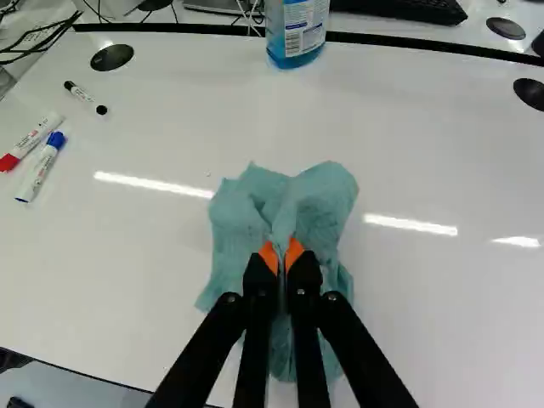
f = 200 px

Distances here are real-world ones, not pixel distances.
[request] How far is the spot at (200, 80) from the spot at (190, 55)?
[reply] approx. 84 mm
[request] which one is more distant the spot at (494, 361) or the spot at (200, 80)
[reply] the spot at (200, 80)
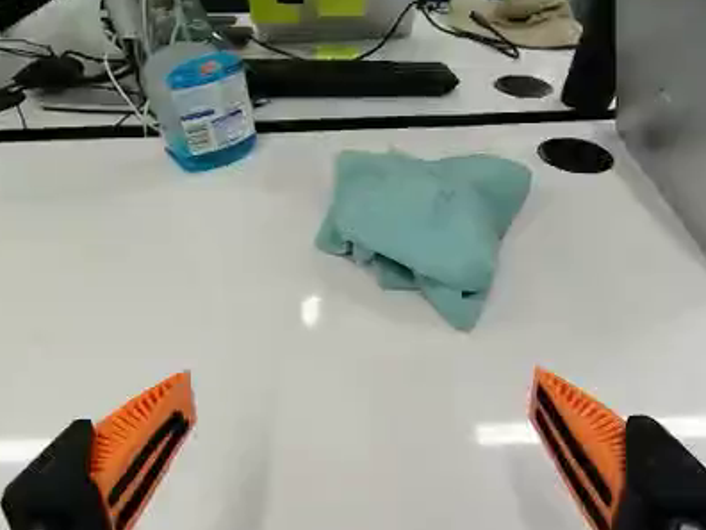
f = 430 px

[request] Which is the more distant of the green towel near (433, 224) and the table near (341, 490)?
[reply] the green towel
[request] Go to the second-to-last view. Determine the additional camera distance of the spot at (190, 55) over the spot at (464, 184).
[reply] approx. 129 mm
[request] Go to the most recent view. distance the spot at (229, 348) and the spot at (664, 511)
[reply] approx. 278 mm
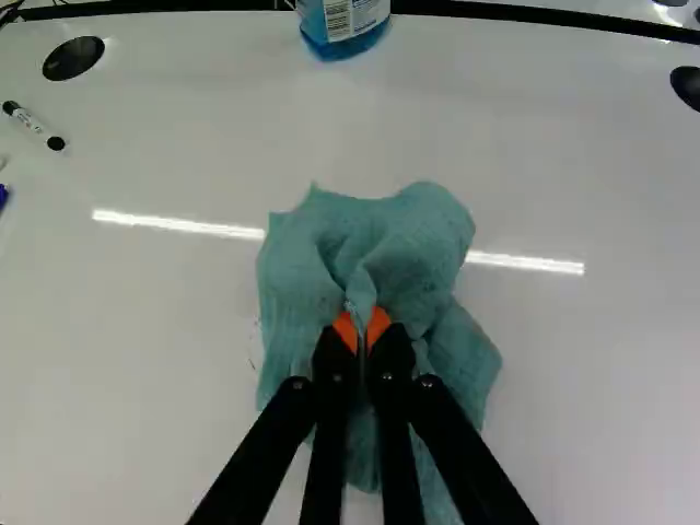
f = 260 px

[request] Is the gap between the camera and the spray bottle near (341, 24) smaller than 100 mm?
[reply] no
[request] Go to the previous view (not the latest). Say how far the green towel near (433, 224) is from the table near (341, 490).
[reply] approx. 215 mm
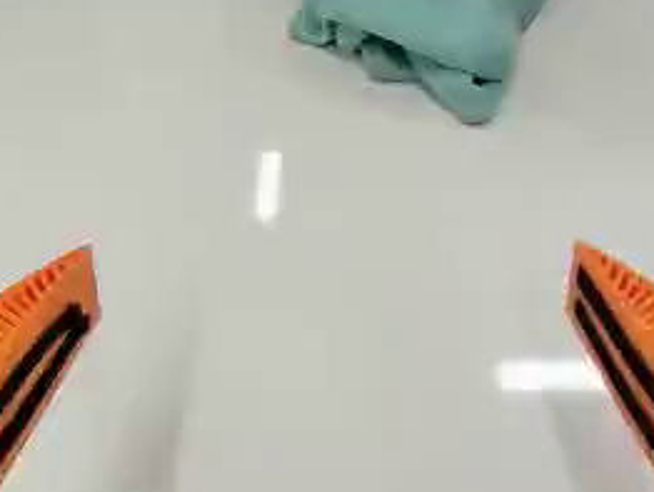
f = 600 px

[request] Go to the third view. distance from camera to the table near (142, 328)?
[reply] approx. 223 mm
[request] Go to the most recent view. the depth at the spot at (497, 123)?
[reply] approx. 367 mm
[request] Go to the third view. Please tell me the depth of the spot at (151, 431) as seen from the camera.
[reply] approx. 198 mm
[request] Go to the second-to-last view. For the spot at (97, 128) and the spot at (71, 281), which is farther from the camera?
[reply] the spot at (97, 128)
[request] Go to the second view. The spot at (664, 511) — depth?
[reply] approx. 105 mm
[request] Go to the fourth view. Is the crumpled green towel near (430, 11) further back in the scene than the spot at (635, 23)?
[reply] no
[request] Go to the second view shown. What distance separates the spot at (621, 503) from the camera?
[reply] approx. 112 mm
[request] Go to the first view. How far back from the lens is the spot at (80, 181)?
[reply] approx. 293 mm
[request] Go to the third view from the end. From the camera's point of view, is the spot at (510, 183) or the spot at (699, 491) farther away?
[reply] the spot at (510, 183)
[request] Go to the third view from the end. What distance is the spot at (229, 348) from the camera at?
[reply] approx. 321 mm
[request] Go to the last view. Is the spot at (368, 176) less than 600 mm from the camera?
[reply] yes
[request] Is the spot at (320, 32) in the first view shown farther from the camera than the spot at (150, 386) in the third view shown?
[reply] yes
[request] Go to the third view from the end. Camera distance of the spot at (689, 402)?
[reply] approx. 281 mm
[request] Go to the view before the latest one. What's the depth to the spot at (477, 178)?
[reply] approx. 263 mm
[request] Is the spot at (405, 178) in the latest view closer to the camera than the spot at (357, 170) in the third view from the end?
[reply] yes
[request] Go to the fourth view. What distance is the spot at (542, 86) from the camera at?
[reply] approx. 392 mm
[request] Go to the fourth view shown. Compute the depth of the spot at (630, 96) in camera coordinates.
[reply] approx. 385 mm
